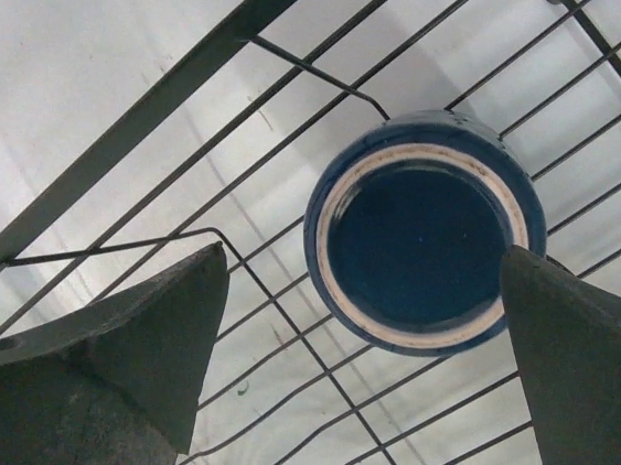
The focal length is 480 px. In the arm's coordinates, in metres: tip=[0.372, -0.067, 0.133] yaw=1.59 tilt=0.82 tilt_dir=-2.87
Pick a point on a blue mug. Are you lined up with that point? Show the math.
Blue mug: at (382, 192)
Where the gripper would land if lowered straight down: (377, 242)
Gap right in the image: about 0.002 m
Gap up in the image: about 0.018 m
Image right, in the arm's axes = (cos(yaw), sin(yaw)) = (cos(1.59), sin(1.59)) = (-0.019, 1.000)
Image up, in the arm's axes = (-sin(yaw), cos(yaw)) = (-1.000, -0.019)
Move = gap right * image right + gap up * image up = 0.002 * (-0.019, 1.000) + 0.018 * (-1.000, -0.019) = (-0.018, 0.002) m
Target = tip + move = (0.372, -0.067) + (-0.018, 0.002) = (0.354, -0.065) m
Length of the move = sqrt((-0.018)^2 + 0.002^2) = 0.018 m
Lined up (within 0.02 m)? 0.018 < 0.02, so yes
